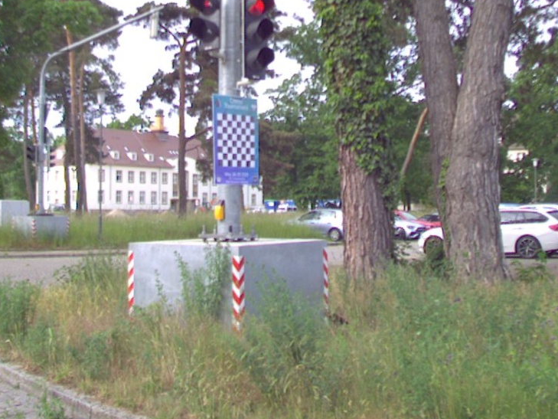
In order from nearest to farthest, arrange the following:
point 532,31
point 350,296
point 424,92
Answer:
point 350,296 < point 424,92 < point 532,31

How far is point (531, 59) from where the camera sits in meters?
14.2

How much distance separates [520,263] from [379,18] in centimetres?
377

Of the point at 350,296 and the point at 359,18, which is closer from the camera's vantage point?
the point at 350,296

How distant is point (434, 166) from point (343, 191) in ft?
4.42

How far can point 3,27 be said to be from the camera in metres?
37.4

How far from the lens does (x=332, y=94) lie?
10.0 metres

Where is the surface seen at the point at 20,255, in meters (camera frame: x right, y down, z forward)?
(-8.48, 1.46, 24.51)

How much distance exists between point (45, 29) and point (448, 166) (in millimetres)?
28866

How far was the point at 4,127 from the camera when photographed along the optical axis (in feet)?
125

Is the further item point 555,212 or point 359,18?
point 555,212

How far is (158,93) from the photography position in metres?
41.5

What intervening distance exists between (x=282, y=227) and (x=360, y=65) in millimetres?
22915

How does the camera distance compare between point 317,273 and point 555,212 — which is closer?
point 317,273

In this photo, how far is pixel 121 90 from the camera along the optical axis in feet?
212

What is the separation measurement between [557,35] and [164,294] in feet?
36.8

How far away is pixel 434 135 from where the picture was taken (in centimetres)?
1051

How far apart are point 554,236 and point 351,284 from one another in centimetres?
1437

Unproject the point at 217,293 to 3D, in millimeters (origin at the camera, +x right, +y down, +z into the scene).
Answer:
(-537, 700, 6543)

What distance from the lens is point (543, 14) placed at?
44.2ft

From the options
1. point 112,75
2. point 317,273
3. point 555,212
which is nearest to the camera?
point 317,273

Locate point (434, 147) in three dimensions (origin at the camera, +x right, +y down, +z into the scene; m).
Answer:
(2.10, -0.82, 10.52)

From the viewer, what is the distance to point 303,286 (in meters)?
7.20
